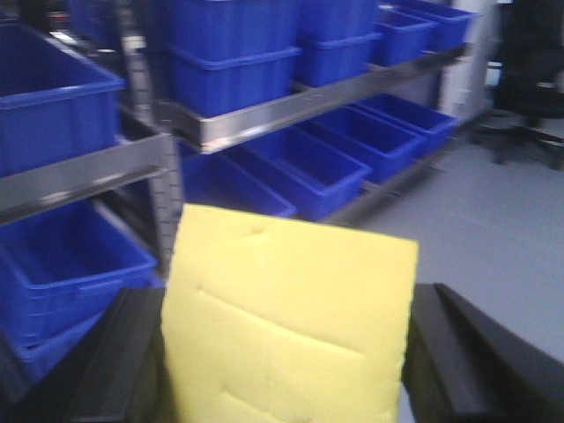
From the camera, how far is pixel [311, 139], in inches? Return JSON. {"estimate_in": 74.2}
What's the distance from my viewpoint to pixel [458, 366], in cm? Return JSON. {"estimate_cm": 8.5}
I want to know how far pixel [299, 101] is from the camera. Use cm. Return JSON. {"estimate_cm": 134.9}
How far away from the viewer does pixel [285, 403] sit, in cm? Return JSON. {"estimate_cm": 8.9}
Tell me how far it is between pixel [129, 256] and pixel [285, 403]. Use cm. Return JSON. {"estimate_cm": 120.2}
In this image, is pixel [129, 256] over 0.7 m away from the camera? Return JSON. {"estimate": true}
